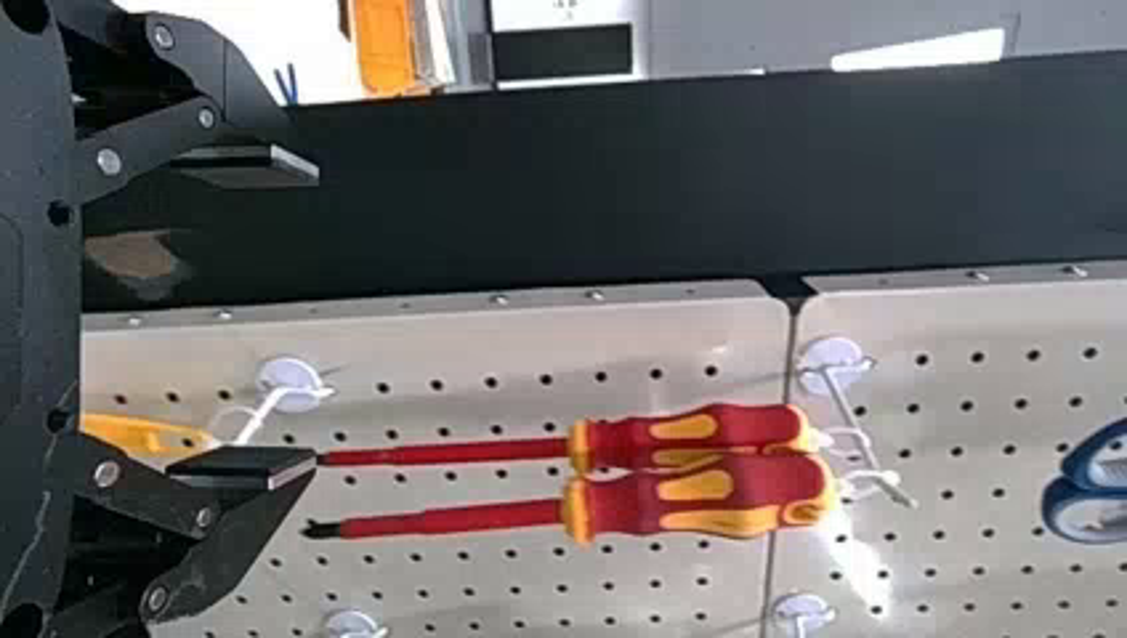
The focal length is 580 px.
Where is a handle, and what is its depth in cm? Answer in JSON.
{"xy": [737, 498], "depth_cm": 20.4}
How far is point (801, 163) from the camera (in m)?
0.299
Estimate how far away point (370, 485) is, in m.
0.329
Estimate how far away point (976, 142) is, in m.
0.294
